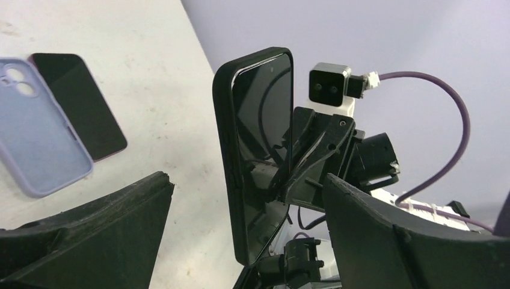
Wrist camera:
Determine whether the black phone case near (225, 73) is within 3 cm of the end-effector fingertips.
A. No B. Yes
A
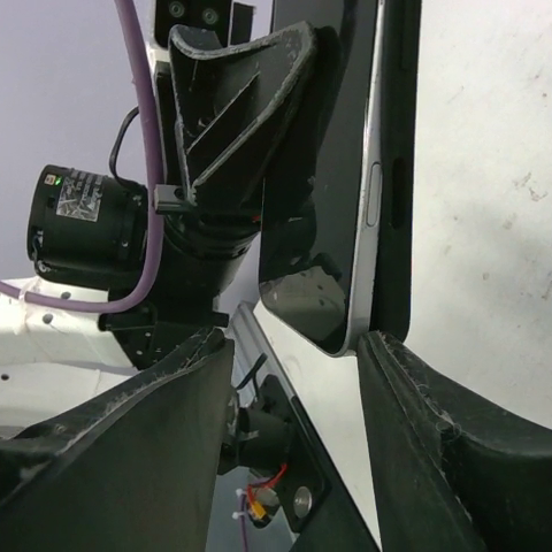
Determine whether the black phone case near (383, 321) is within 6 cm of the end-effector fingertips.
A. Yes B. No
A
